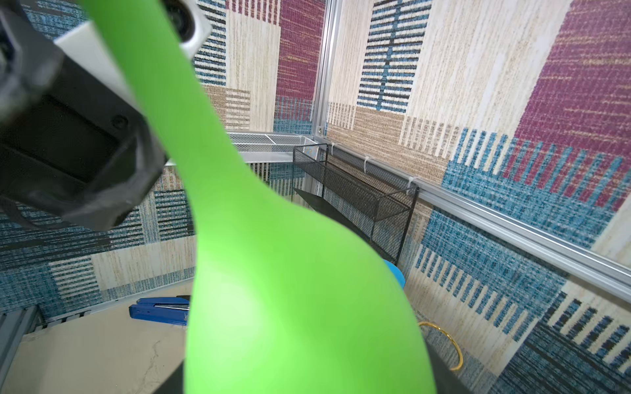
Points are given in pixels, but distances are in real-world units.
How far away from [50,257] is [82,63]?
0.641 metres

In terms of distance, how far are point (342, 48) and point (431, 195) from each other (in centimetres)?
46.7

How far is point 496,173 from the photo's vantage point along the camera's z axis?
0.380 meters

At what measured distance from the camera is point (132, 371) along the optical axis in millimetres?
435

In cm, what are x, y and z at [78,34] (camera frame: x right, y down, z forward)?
(-12.8, -8.2, 12.1)

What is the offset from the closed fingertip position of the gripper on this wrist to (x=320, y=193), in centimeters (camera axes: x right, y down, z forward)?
(3.1, -5.2, 69.8)

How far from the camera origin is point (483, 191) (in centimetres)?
40.0

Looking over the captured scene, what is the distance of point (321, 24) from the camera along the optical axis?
0.645 meters

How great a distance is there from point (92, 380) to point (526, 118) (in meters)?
0.862

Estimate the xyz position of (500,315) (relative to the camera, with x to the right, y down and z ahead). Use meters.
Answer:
(0.345, 0.208, 0.407)

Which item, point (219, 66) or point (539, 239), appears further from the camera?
point (219, 66)

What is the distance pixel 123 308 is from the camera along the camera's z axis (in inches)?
21.51

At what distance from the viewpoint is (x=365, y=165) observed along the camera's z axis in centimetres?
56.5

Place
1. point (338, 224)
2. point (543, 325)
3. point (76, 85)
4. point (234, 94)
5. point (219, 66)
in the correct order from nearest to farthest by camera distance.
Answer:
point (338, 224) < point (76, 85) < point (543, 325) < point (219, 66) < point (234, 94)

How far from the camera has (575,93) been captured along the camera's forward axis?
0.295 metres

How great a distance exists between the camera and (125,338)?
1.595ft

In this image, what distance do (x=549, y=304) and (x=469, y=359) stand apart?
19.3cm

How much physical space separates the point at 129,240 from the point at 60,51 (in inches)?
24.45

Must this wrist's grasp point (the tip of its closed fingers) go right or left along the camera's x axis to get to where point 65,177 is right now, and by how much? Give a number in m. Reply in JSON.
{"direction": "left", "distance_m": 0.130}

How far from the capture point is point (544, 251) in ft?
1.010

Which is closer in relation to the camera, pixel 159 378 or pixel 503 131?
pixel 503 131

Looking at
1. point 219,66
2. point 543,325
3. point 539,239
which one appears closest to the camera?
point 539,239

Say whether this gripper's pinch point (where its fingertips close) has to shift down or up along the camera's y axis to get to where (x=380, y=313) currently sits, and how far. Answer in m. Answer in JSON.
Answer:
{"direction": "up", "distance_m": 0.023}

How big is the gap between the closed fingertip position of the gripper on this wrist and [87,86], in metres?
0.161

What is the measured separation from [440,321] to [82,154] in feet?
2.069

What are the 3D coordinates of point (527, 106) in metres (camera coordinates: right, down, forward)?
(0.326, -0.124, 0.335)

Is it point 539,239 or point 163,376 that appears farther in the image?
point 163,376
